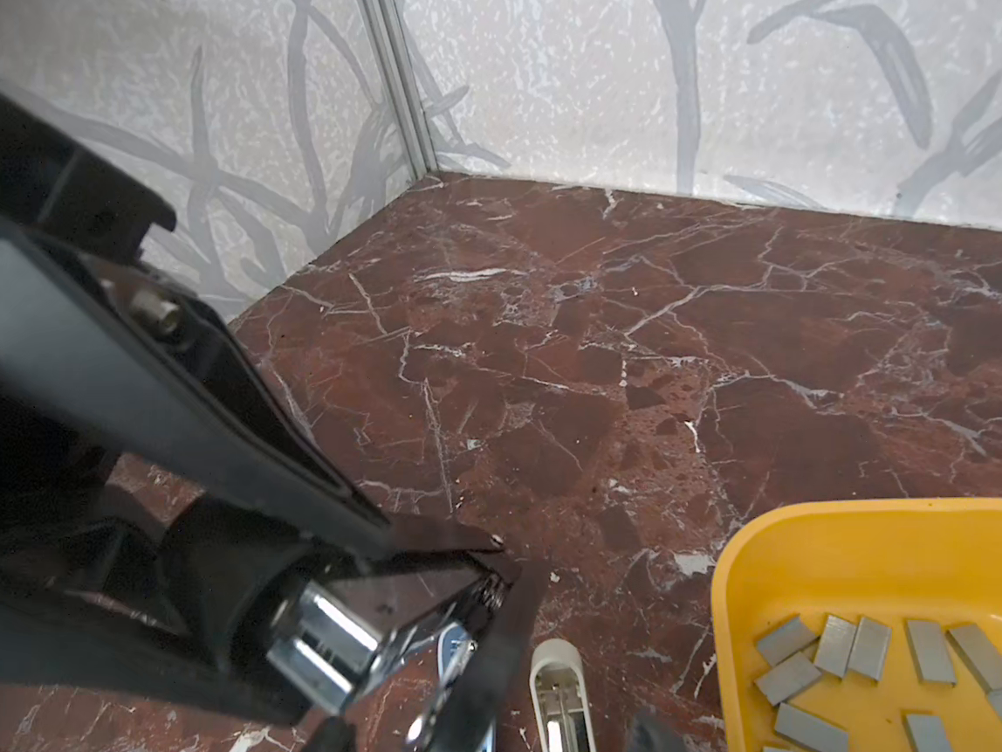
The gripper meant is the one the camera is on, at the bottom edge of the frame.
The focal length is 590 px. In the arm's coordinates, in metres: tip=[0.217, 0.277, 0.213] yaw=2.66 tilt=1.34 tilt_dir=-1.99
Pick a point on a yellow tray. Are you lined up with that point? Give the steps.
Yellow tray: pixel (794, 563)
Going straight down, the gripper lands at: (478, 743)
Offset right in the image: about 0.110 m
Offset up in the image: about 0.127 m
Image right, in the arm's axes = (cos(yaw), sin(yaw)) = (cos(2.66), sin(2.66)) = (-0.886, 0.463)
Image up, in the arm's axes = (-sin(yaw), cos(yaw)) = (-0.463, -0.886)
Move = offset right * image right + offset up * image up = 0.110 * (-0.886, 0.463) + 0.127 * (-0.463, -0.886) = (-0.156, -0.062) m
Goal = tip + move = (0.217, 0.277) + (-0.156, -0.062) = (0.061, 0.215) m
Length of the move = sqrt((-0.156)^2 + (-0.062)^2) = 0.168 m
Lined up (within 0.02 m)? 0.168 >= 0.02, so no
